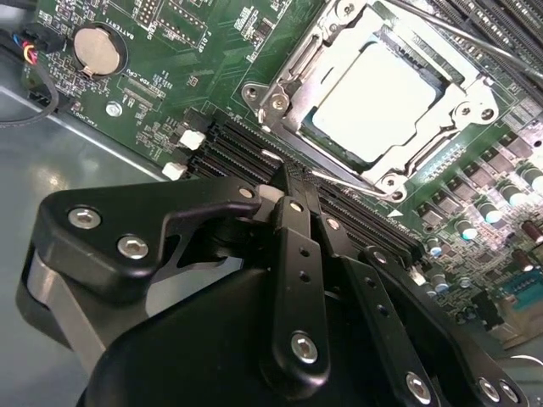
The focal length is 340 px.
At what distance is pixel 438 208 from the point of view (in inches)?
7.13

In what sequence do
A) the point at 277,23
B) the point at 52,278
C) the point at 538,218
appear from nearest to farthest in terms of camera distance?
the point at 52,278 → the point at 277,23 → the point at 538,218

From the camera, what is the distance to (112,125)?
6.73 inches

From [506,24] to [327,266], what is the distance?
0.120m

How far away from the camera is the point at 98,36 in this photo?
142 millimetres

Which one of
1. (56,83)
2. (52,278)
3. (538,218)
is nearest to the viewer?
(52,278)

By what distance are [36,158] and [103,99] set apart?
0.135 feet

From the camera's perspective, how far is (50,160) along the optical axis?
0.490 feet

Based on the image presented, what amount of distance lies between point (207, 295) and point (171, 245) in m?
0.025

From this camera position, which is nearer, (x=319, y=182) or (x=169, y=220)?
(x=169, y=220)

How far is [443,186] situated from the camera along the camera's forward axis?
0.176 m

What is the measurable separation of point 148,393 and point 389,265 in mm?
87

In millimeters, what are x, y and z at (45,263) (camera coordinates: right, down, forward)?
(-46, 13, 68)

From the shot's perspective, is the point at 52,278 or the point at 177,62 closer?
the point at 52,278

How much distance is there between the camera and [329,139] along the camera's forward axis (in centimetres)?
16.4

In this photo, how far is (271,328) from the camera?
6.5 cm

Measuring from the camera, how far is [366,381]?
0.228 feet

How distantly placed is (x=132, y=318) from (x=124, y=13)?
132 mm

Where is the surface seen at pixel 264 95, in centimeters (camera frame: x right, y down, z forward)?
(-0.3, -4.9, 15.6)

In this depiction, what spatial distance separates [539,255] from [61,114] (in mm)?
269

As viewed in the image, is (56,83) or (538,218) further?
(538,218)

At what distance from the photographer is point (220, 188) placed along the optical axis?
10.5 centimetres

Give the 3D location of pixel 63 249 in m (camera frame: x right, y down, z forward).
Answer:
(-0.040, 0.009, 0.065)
